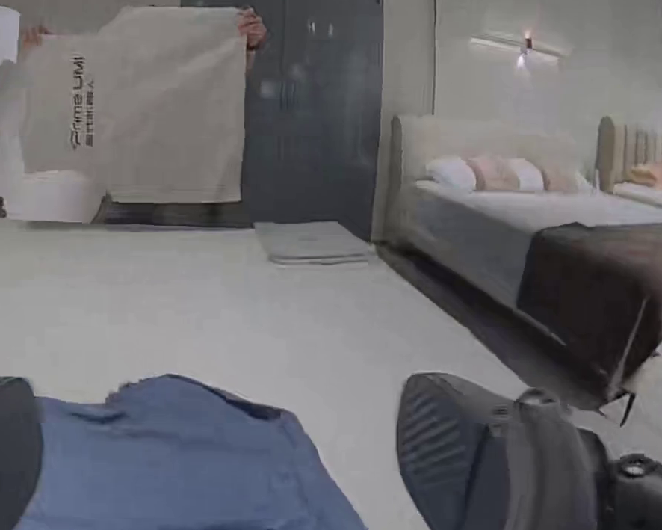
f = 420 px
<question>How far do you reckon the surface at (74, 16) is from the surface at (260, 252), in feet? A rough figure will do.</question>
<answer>8</answer>
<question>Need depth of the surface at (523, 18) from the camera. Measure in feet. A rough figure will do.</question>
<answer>10</answer>
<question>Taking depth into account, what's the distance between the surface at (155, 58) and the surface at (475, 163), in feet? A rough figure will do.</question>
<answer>7</answer>
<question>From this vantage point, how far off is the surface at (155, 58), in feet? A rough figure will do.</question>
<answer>3</answer>
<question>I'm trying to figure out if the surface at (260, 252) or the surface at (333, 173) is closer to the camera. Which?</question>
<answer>surface at (260, 252)</answer>
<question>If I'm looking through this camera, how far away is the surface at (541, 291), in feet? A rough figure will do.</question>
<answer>5</answer>
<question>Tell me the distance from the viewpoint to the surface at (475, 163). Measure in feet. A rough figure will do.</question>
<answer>9</answer>
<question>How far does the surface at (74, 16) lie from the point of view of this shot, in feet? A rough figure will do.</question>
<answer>7</answer>
